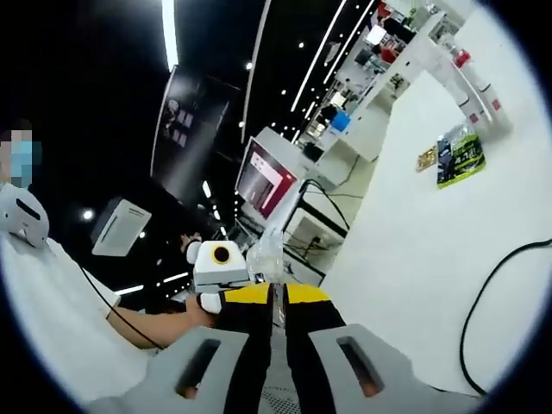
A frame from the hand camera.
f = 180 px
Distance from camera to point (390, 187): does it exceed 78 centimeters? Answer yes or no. No.
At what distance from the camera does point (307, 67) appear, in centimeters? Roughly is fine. Close to 431 centimeters.
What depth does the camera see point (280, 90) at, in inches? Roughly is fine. 172 inches.
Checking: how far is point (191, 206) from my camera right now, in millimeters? Around 849 millimeters.
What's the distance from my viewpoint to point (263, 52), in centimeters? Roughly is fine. About 257 centimeters from the camera.
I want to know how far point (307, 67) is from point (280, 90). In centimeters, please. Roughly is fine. approx 123 centimeters
